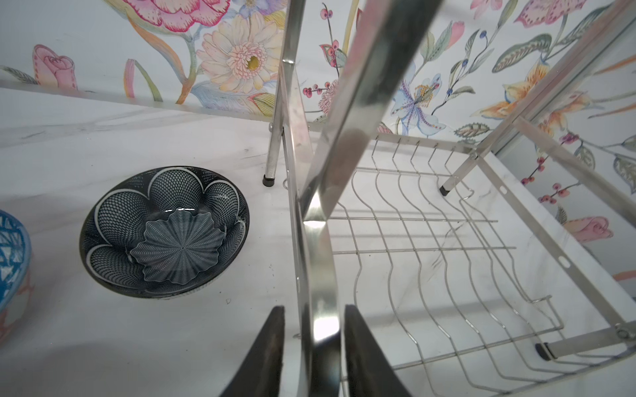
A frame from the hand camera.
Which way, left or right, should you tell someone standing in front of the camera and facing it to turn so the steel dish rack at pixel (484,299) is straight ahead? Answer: Left.
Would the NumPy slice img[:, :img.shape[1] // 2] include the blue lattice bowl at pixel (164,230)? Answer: Yes.
